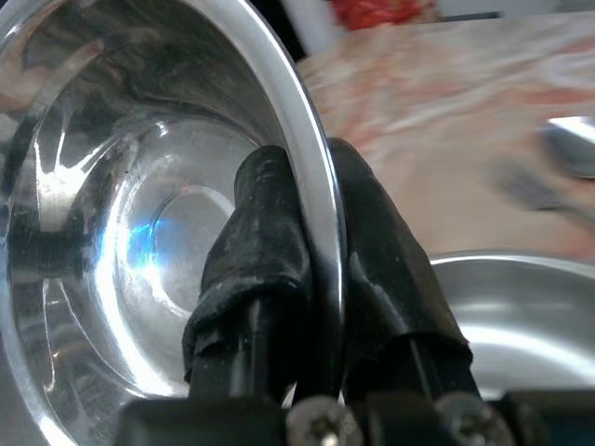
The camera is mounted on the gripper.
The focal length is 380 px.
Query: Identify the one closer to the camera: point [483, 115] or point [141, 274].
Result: point [141, 274]
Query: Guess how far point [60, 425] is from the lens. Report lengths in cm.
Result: about 12.2 centimetres
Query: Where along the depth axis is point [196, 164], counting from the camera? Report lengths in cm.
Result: about 12.1 centimetres
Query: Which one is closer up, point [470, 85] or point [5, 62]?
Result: point [5, 62]
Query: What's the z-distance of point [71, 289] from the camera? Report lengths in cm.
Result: about 13.6 centimetres
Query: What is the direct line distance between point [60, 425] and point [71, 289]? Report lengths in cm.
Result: about 4.5 centimetres
